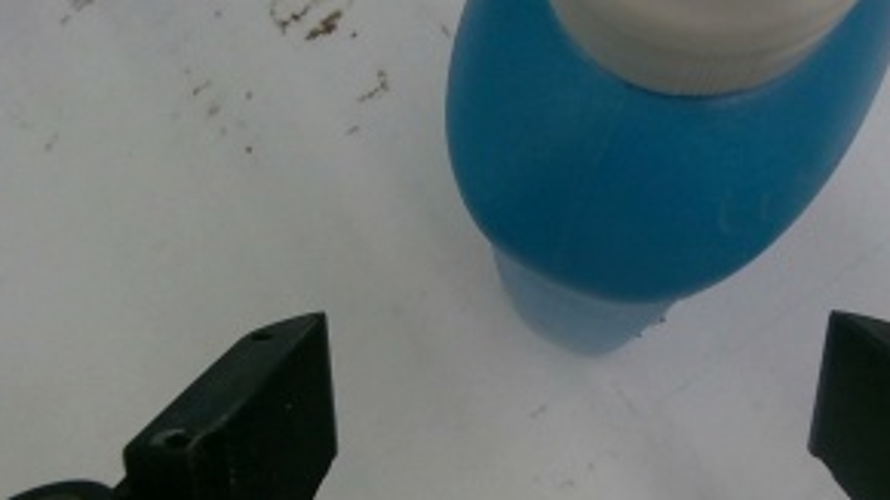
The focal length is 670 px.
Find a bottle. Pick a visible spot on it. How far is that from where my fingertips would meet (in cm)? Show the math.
Where the fingertips would meet: pixel (563, 366), depth ≈ 11.2 cm
Bottle: pixel (667, 69), depth ≈ 6.2 cm
Forward = object depth − fingertip depth = 6.2 − 11.2 = -5.0 cm
Right of the fingertips ≈ 0.6 cm
Down from the fingertips ≈ -3.2 cm
Straight-line distance = √(forward² + right² + down²) = √((-5.0)² + 0.6² + (-3.2)²) = 6.0 cm
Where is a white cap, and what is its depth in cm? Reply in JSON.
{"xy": [695, 19], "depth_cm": 5.5}
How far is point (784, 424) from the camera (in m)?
0.230
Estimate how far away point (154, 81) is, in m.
0.259
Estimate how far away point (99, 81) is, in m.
0.261
